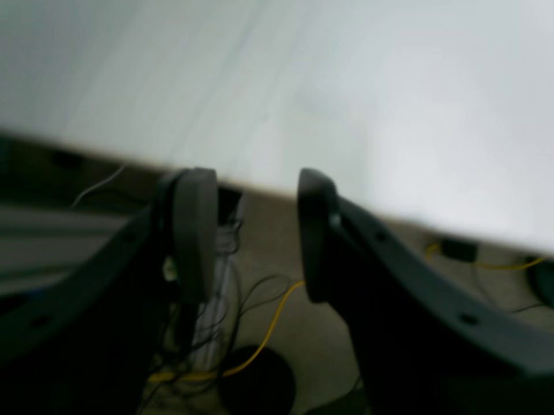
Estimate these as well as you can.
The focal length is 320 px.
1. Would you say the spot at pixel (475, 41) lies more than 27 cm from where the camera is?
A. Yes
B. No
B.
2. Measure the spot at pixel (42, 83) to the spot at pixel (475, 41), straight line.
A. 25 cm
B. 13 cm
A.
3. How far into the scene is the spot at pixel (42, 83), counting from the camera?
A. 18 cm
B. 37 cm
A.
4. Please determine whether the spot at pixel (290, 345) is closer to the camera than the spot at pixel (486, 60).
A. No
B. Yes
A.
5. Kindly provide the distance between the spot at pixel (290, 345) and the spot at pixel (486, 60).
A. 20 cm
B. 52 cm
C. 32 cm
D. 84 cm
D.
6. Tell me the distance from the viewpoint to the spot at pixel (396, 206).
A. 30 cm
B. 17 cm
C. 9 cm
B.
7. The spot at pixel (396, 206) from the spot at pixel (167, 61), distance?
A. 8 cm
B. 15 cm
B.
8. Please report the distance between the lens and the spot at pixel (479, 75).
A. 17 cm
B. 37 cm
A.
